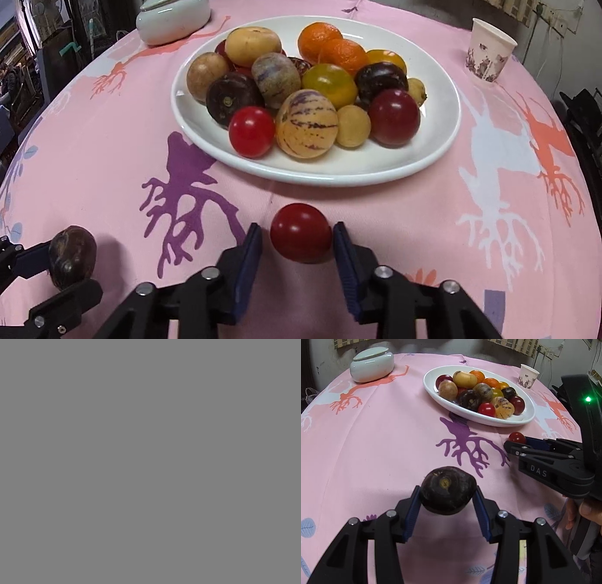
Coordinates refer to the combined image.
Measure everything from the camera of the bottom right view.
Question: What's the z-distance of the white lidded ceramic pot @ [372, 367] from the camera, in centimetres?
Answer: Roughly 23.3 centimetres from the viewpoint.

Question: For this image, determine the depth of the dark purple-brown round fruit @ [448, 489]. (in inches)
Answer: The camera is 4.2 inches from the dark purple-brown round fruit @ [448, 489].

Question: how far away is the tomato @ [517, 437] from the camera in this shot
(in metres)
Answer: Depth: 0.190 metres.

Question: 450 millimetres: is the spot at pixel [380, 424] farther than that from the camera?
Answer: no

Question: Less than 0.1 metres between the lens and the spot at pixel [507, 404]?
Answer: no

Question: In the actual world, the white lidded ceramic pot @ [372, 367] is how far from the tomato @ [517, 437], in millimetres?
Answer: About 370 millimetres, straight-line.

